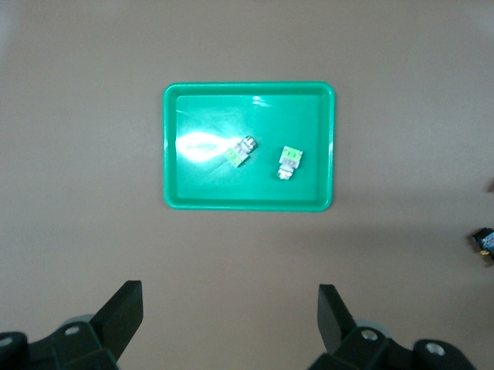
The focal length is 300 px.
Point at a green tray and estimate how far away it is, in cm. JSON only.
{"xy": [208, 116], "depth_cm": 61.4}
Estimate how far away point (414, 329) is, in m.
0.625
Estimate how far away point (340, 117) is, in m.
0.599
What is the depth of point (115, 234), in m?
0.645
